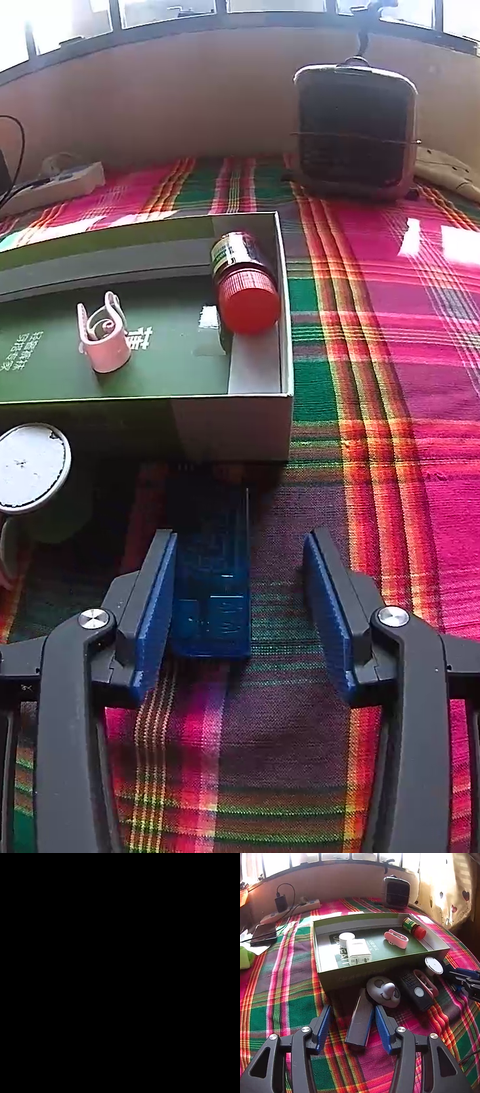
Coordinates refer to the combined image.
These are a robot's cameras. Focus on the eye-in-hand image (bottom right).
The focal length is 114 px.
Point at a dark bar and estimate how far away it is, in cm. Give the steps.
Pixel: (359, 1022)
Edge pixels: (352, 1015), (372, 1020)
Size in the image = √((372 - 352)² + (1020 - 1015)²) = 21 px
Real size ≈ 2.1 cm
Depth = focal length · real size / size in the image = 114 · 2.1 / 21 = 11.4 cm
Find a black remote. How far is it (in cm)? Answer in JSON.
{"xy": [415, 990], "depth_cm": 11.9}
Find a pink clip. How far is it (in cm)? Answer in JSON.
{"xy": [396, 938], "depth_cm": 19.3}
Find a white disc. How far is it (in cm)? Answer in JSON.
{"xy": [434, 965], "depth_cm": 13.1}
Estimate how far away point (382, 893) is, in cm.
34.1
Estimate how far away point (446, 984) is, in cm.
15.0
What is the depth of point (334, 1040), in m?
0.106
